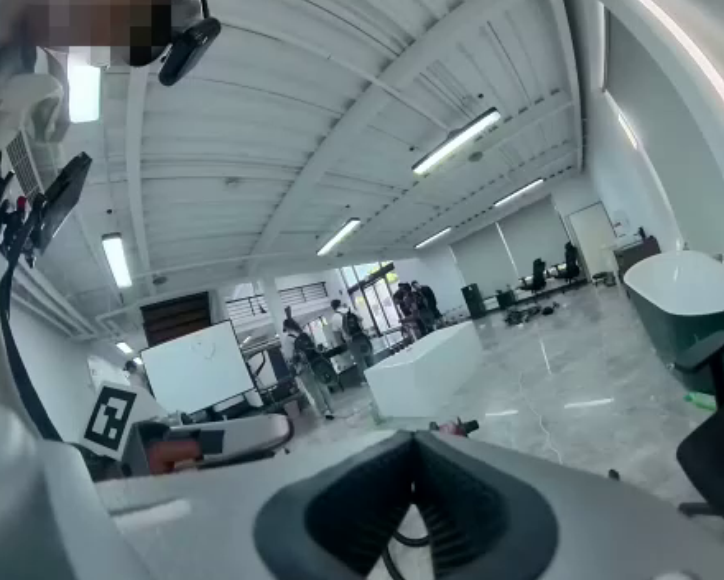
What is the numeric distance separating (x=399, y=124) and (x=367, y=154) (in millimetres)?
548

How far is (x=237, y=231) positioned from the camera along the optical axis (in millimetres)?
3572

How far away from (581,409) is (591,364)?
68.6 centimetres

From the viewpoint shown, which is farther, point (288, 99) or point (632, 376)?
point (288, 99)

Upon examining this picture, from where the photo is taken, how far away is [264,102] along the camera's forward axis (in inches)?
70.28

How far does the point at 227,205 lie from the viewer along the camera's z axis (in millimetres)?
2917

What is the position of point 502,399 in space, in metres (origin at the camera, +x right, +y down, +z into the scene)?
(1.184, 0.947, 1.780)

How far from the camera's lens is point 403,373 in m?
2.31

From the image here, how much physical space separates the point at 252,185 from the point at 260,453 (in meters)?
3.15

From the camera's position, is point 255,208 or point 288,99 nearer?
point 288,99

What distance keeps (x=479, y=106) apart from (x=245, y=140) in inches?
100.69

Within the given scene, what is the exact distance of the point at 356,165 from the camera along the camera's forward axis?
306.8 cm

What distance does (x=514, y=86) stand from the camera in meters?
2.06

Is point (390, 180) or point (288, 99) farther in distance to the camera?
point (390, 180)

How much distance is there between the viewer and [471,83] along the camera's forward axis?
6.599ft

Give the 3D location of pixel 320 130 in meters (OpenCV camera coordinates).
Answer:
(-0.466, -1.580, 2.319)

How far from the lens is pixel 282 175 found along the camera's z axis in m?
2.81

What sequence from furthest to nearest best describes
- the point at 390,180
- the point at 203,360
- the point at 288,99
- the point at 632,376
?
the point at 390,180 → the point at 203,360 → the point at 288,99 → the point at 632,376

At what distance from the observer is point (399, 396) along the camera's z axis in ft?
7.87

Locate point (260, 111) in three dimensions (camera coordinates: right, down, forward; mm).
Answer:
(-896, -1482, 1853)

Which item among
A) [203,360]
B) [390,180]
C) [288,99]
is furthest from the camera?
[390,180]

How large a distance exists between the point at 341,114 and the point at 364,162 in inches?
35.79

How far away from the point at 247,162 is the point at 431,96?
77.80 inches
